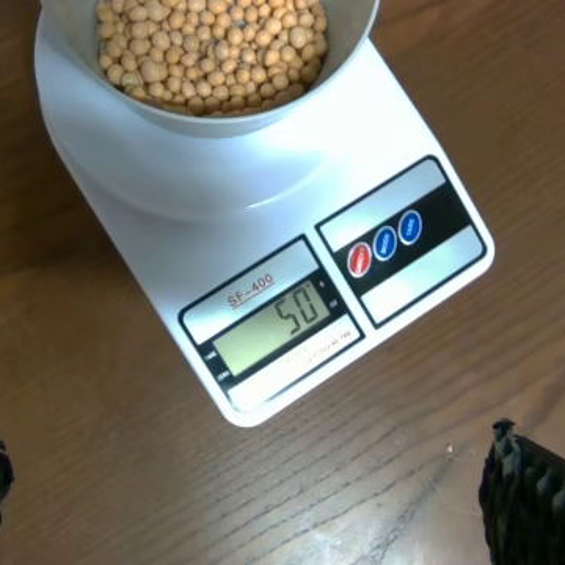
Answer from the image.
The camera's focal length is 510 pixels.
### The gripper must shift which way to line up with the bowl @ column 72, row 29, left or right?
Left.

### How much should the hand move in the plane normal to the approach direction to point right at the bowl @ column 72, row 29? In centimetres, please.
Left 6.2 cm and up 7.4 cm.

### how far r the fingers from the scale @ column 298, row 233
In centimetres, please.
14.6 cm.

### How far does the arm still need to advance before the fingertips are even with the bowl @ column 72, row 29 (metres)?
0.130 m.

